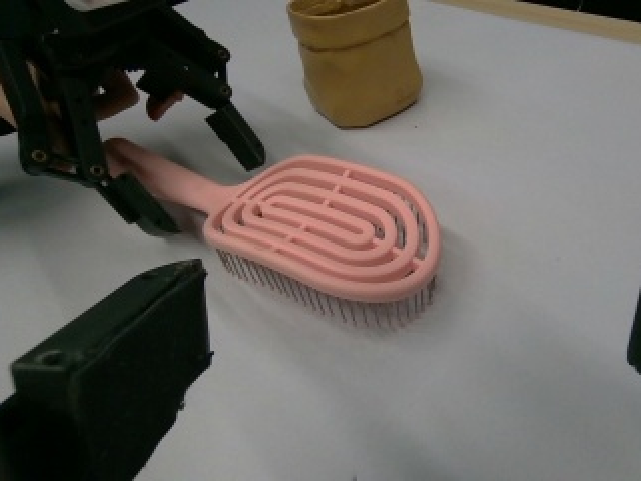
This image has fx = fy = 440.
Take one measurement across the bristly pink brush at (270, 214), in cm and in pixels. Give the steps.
True size ~ 6.5 cm
Edges: (250, 280), (287, 161)
Size in the image = sqrt((287 - 250)**2 + (280 - 161)**2) = 125 px
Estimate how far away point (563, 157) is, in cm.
26.1
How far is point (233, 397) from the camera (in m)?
0.180
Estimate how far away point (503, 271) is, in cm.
20.8
